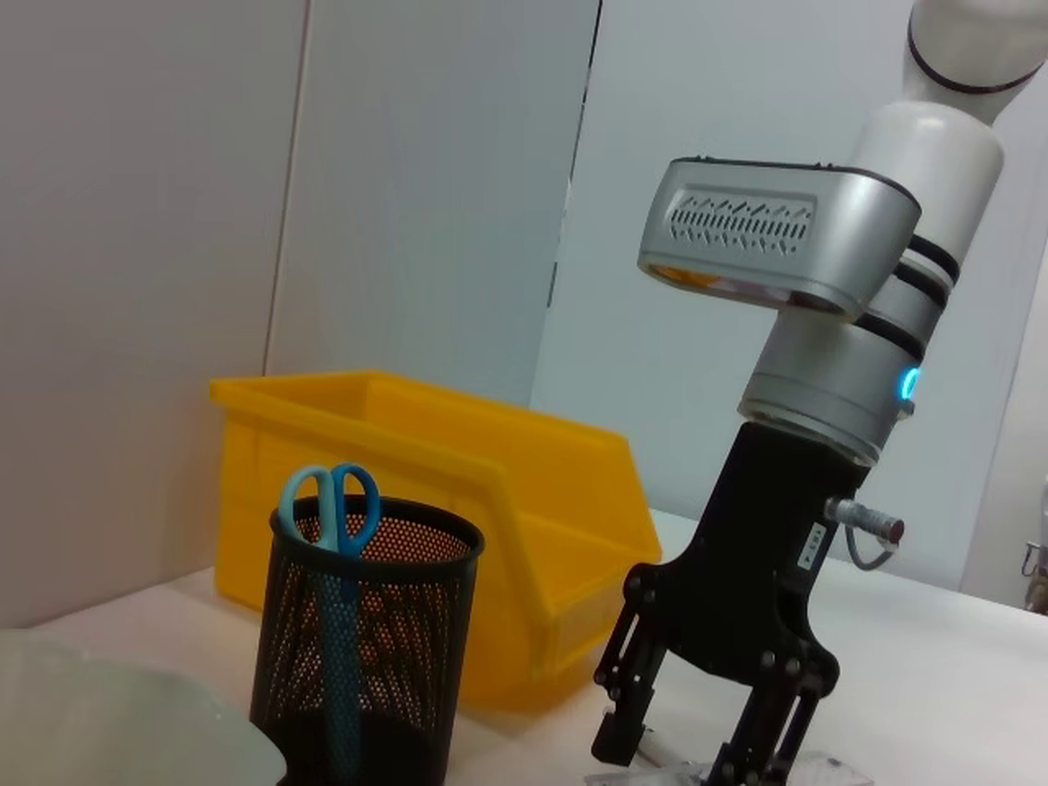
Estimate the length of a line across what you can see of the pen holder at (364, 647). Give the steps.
Real size ≈ 7.7 cm
Opposite edges: (262, 618), (466, 639)
Apparent size = √((466 - 262)² + (639 - 618)²) = 205 px
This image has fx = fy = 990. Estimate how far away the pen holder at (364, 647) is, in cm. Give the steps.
Depth = focal length × real size / apparent size = 990 × 7.7 / 205 = 37.2 cm
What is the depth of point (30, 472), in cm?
46.8
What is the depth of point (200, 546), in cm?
58.3
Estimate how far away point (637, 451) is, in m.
0.919
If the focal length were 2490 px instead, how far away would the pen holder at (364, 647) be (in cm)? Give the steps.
Depth = focal length × real size / apparent size = 2490 × 7.7 / 205 = 93.5 cm
